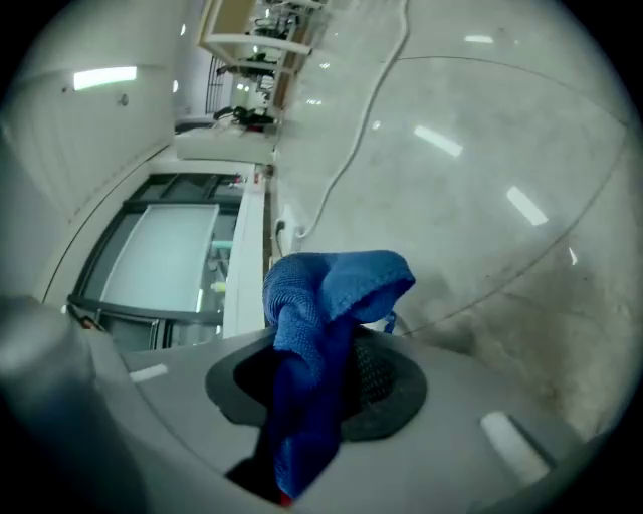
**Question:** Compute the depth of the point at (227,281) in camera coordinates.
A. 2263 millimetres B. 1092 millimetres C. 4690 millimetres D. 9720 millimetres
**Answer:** B.

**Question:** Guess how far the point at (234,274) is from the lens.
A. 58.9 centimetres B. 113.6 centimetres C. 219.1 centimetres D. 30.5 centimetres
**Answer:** B.

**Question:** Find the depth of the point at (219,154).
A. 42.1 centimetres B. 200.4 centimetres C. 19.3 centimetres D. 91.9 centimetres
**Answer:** B.

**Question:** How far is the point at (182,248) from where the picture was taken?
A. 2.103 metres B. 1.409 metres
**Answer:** B.

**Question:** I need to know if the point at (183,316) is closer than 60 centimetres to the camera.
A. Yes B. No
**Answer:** B.

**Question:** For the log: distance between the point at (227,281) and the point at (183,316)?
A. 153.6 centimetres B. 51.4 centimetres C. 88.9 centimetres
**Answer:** B.

